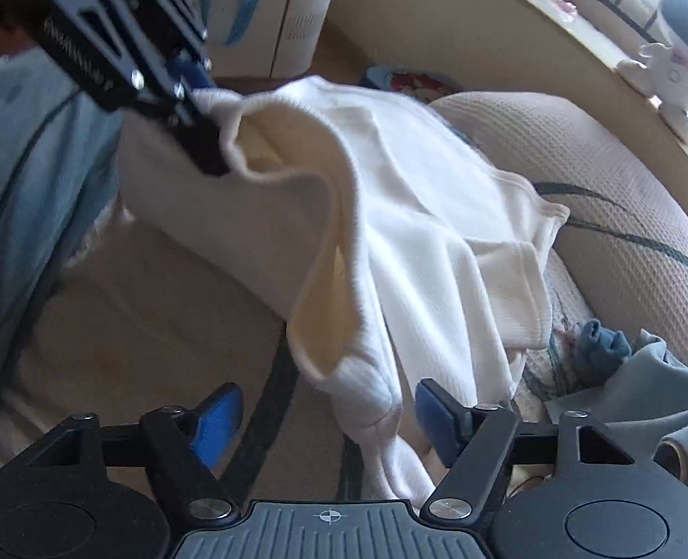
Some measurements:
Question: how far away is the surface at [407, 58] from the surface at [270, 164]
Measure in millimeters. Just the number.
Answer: 995

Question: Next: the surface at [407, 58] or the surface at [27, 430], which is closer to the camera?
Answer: surface at [27, 430]

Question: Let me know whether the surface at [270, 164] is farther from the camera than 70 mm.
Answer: yes

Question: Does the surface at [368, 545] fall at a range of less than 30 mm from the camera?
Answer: no

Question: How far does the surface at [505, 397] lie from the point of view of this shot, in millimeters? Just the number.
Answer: 251

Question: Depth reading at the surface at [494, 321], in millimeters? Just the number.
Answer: 260

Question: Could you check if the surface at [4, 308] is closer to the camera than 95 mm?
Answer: no

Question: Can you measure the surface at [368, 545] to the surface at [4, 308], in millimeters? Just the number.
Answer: 258

